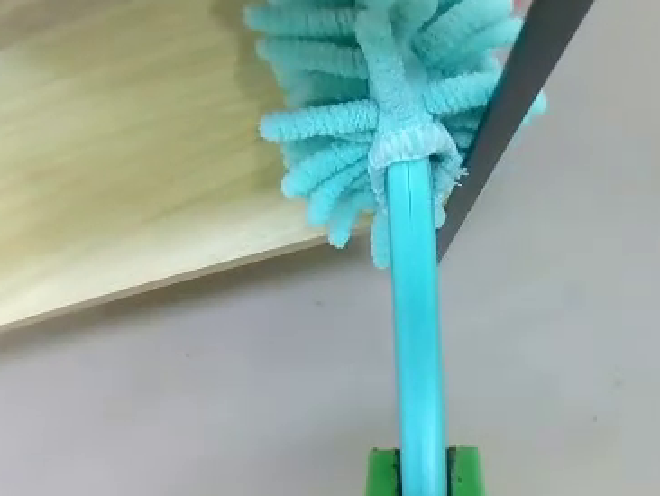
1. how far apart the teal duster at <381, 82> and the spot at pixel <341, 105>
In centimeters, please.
approximately 1.0 centimeters
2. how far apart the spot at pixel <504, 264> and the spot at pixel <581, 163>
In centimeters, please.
approximately 8.4 centimeters
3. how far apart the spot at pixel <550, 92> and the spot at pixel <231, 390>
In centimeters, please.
approximately 28.0 centimeters
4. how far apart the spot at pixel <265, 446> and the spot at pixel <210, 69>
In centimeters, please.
approximately 23.2 centimeters
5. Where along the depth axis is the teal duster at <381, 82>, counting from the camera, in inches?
approximately 5.2 inches
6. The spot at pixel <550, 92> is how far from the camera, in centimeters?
approximately 40.8 centimeters
